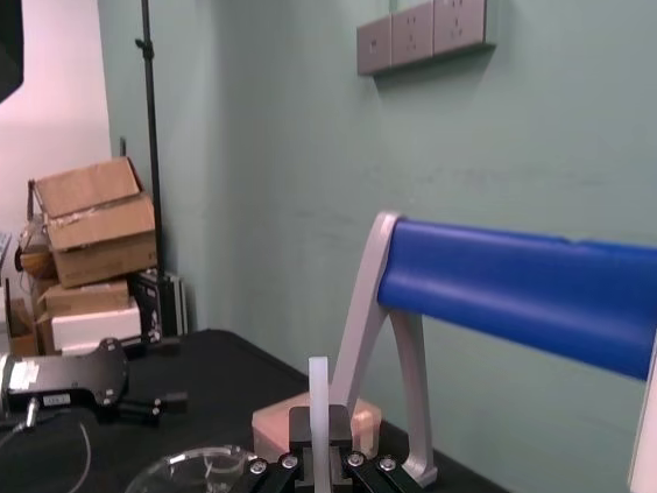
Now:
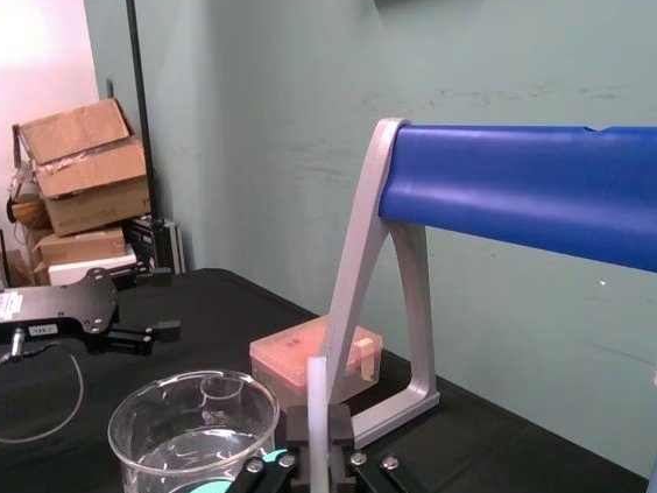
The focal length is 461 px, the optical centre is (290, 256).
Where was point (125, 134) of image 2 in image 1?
[135, 191]
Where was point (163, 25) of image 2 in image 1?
[177, 92]
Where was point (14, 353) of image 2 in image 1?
[29, 424]
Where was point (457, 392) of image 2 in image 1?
[454, 468]
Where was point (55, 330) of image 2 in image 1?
[68, 400]
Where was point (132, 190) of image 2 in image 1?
[138, 244]
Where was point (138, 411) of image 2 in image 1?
[147, 488]
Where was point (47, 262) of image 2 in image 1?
[51, 313]
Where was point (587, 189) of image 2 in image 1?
[564, 294]
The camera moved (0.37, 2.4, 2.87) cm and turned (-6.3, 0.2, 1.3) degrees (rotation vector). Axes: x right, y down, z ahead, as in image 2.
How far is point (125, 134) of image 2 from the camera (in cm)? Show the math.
Match in image 1: (135, 191)
Lens distortion: small
Without the rotation = (135, 191) rotated by (6.3, -0.2, -1.3) degrees = (128, 142)
Parallax in y = 142 - 134 = 8 px, too small to triangulate
Estimated depth ≈ 175.1 cm
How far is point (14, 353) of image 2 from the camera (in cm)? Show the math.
Match in image 1: (29, 424)
Lens distortion: small
Without the rotation = (29, 424) rotated by (6.3, -0.2, -1.3) degrees = (39, 374)
Parallax in x = 39 - 14 = 25 px
Pixels from centre = 39 - 290 = -251 px
Depth = (focal length * move right - pixels from centre * move ahead) / parallax = (461 * 0.37 - (-251) * 2.87) / 25 = (170.57 - (-720.37)) / 25 = 890.94 / 25 = 35.6 cm
